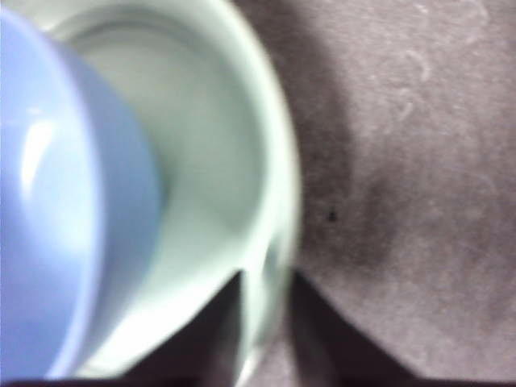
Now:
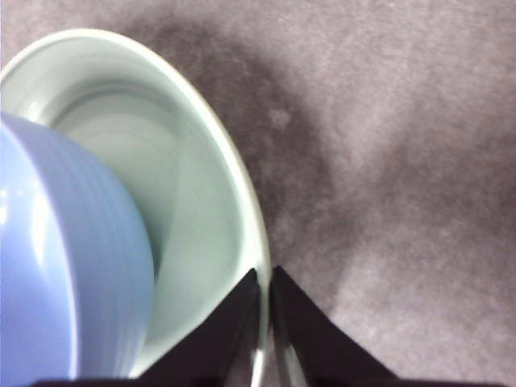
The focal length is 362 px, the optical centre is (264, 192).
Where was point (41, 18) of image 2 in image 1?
out of view
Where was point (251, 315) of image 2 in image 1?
on the gripper
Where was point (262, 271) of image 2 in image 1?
moved
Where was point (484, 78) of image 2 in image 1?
out of view
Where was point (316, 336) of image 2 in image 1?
on the gripper
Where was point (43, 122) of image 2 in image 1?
out of view
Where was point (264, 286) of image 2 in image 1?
moved
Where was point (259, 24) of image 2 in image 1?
out of view
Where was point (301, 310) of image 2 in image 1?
on the gripper
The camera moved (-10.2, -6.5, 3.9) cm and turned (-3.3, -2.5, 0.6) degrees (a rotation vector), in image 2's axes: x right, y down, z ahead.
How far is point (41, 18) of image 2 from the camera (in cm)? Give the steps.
Match in image 1: out of view, so can't triangulate
Estimated depth ≈ 19.6 cm
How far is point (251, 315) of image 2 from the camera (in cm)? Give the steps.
Match in image 1: it moves with the camera, so can't triangulate
Estimated depth ≈ 9.5 cm
